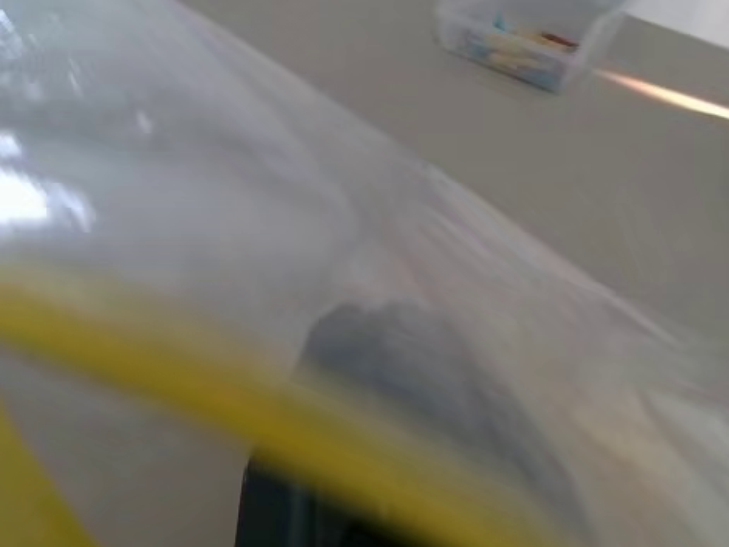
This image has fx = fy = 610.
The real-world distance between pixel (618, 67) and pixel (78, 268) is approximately 394 mm.
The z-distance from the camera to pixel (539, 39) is 421 mm.
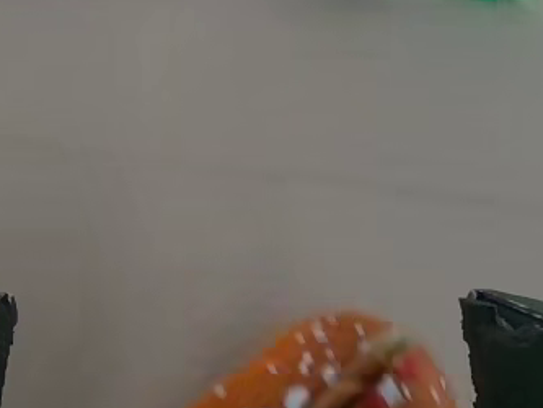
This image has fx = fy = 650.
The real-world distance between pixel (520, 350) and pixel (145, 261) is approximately 122 mm.
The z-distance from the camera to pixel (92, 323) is 161 mm.
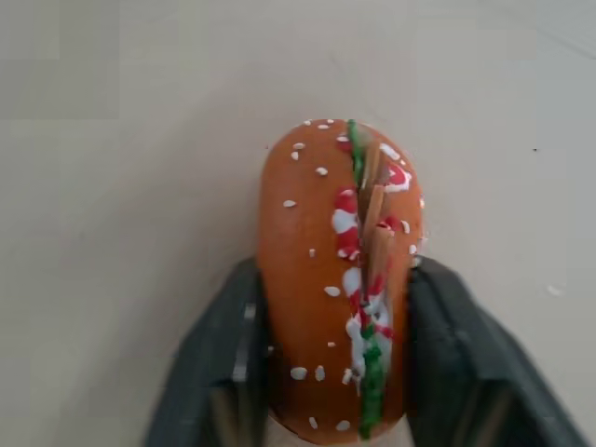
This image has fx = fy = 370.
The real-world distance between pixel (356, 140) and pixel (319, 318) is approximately 43 mm.
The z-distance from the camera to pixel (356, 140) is 87 mm.
